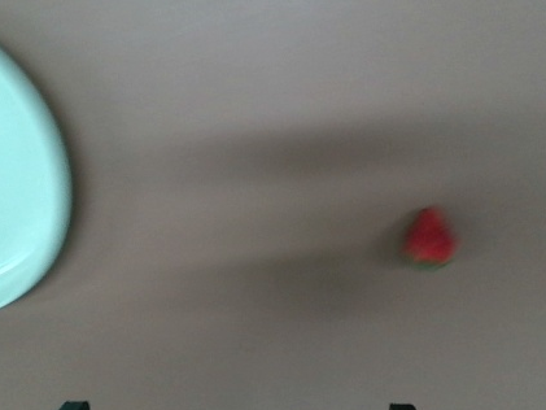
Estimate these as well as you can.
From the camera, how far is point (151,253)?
34.0 cm.
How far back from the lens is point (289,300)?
34.6 cm.
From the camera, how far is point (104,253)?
34.0 cm.
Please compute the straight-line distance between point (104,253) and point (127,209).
3.7 cm.
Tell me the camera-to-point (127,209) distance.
33.1 cm.
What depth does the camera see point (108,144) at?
32.0 cm.
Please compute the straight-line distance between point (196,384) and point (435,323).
17.8 cm.
